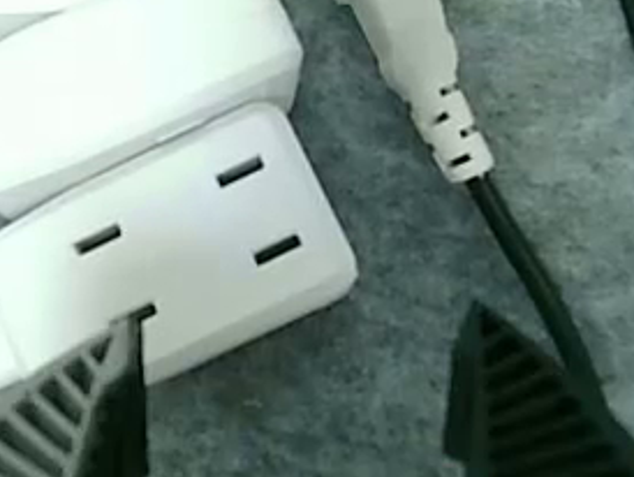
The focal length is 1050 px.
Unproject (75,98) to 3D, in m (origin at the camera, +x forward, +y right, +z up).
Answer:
(0.123, -0.029, 0.017)

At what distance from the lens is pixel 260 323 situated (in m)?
0.13

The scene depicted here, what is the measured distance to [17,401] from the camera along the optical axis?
0.333ft

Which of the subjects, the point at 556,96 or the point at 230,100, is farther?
the point at 556,96

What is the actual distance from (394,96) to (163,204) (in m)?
0.04

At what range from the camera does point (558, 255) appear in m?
0.15

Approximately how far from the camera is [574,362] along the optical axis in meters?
0.14

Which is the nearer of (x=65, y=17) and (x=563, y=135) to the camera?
(x=65, y=17)

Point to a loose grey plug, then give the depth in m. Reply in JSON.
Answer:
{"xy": [403, 12], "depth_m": 0.134}

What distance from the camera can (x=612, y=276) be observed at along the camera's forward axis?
0.15 m

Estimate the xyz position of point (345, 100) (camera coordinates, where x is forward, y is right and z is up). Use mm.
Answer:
(145, 4, 19)

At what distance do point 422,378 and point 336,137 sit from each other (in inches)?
1.35

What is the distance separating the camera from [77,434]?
9.9cm

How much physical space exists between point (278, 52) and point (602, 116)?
0.165 ft

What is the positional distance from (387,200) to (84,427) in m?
0.06

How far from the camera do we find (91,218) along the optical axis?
125 mm

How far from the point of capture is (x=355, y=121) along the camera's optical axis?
0.14 m
